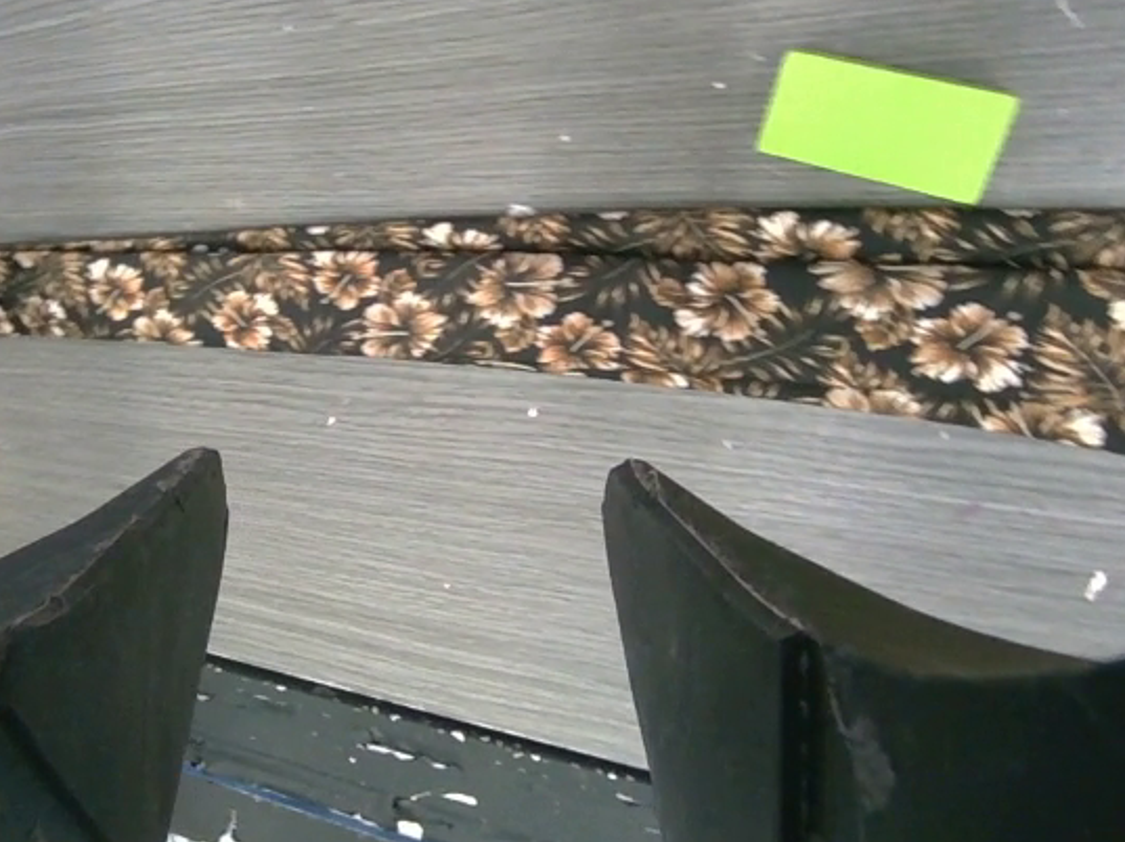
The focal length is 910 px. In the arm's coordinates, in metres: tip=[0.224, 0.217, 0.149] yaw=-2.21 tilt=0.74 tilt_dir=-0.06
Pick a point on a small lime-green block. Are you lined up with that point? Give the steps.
Small lime-green block: at (901, 128)
Where the gripper would land if it went straight down: (622, 323)
Error right in the picture ~ 0.067 m
Error up in the picture ~ 0.055 m
Picture right, in the arm's axes = (cos(yaw), sin(yaw)) = (cos(-2.21), sin(-2.21)) = (-0.597, -0.803)
Picture up, in the arm's axes = (-sin(yaw), cos(yaw)) = (0.803, -0.597)
Move = error right * picture right + error up * picture up = 0.067 * (-0.597, -0.803) + 0.055 * (0.803, -0.597) = (0.004, -0.087) m
New position = tip + move = (0.224, 0.217) + (0.004, -0.087) = (0.228, 0.130) m
Distance to move = sqrt(0.004**2 + (-0.087)**2) = 0.087 m
Lined up (within 0.02 m)? 0.087 >= 0.02, so no
